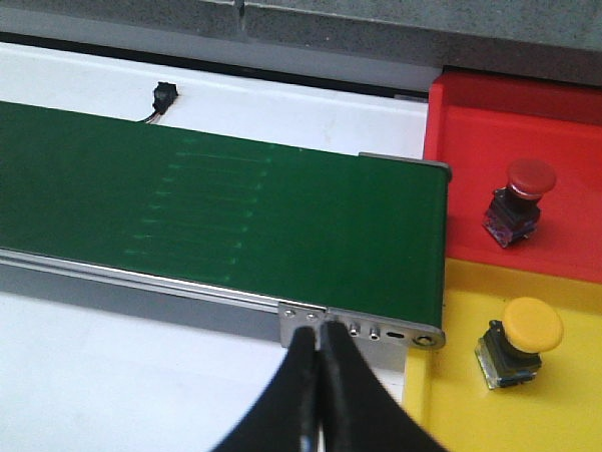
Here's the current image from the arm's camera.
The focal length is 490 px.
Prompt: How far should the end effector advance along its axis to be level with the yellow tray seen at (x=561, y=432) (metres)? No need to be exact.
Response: 0.18 metres.

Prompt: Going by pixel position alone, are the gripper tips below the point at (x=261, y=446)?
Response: No.

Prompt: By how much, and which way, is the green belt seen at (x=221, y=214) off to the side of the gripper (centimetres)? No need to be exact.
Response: Left 8 centimetres.

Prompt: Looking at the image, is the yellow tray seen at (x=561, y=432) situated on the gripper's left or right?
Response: Right.

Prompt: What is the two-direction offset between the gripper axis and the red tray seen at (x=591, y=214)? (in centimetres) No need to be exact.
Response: Right 25 centimetres, down 8 centimetres.

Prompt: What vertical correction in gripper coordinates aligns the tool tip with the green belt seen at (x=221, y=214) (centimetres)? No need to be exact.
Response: Down 5 centimetres.

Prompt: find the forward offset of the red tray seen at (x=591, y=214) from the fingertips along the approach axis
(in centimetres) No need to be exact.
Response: 35 centimetres.

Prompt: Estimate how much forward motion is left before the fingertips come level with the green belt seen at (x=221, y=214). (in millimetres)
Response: 259 millimetres.

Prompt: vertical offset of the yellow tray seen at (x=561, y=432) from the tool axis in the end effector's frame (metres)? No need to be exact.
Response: Down 0.19 metres.

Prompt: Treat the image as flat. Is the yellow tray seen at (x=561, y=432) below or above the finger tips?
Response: Below.

